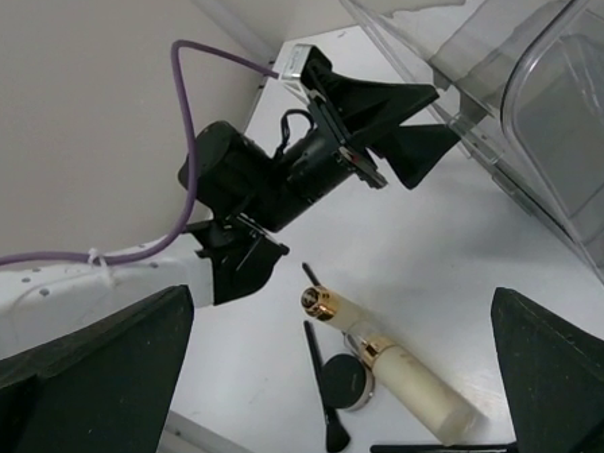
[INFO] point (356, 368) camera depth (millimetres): 597
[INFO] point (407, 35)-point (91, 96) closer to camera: point (407, 35)
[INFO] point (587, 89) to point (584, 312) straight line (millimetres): 285
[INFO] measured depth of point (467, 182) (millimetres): 637
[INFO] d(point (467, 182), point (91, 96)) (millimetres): 606
